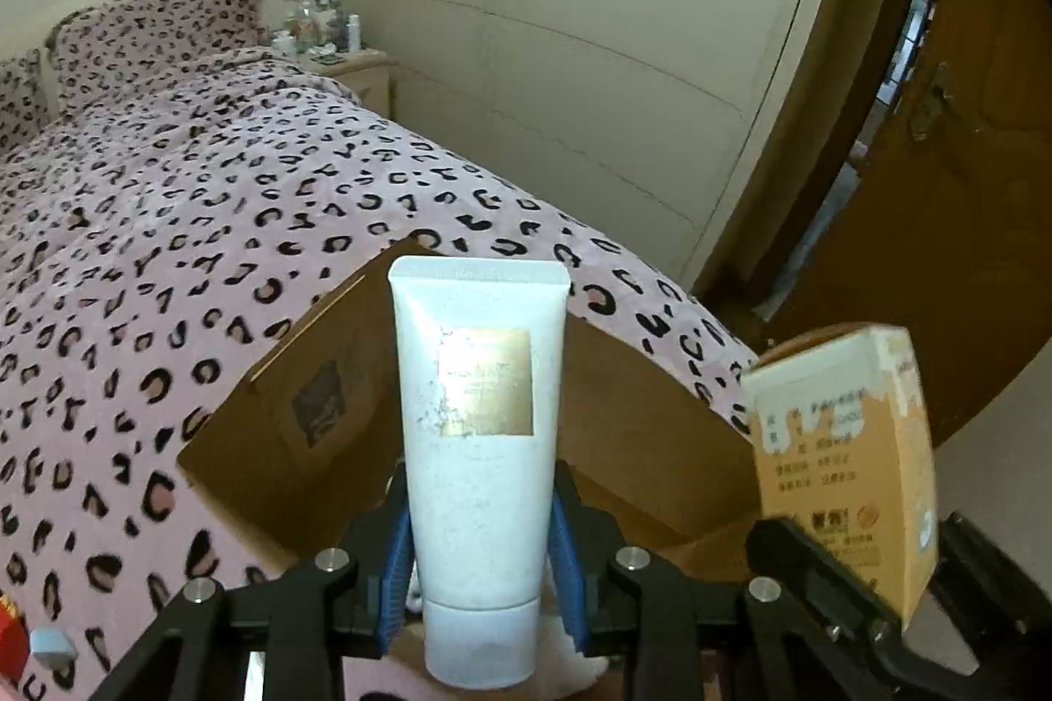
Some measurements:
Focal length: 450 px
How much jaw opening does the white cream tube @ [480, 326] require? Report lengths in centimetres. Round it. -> 3
